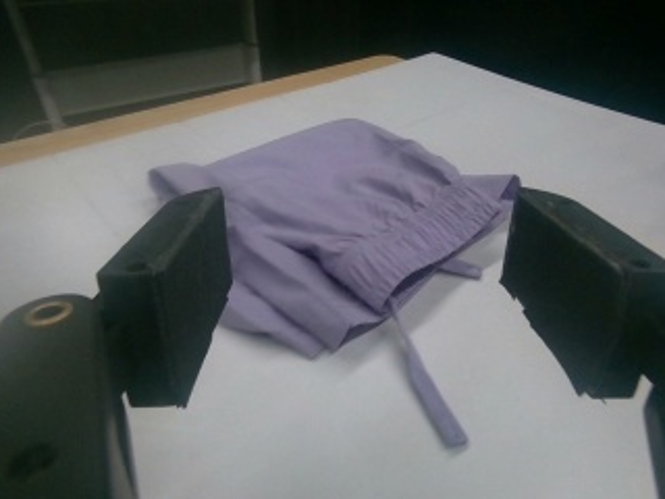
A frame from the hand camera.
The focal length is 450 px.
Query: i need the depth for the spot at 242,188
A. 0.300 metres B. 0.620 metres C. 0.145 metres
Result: A
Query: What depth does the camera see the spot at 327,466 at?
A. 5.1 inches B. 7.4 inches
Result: B
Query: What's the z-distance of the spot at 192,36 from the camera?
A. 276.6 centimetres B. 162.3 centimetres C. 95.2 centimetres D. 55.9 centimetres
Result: B
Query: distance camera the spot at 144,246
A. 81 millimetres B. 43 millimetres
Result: A
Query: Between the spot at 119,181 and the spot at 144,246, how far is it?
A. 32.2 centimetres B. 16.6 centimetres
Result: A
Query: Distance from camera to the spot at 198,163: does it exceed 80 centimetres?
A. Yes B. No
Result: B
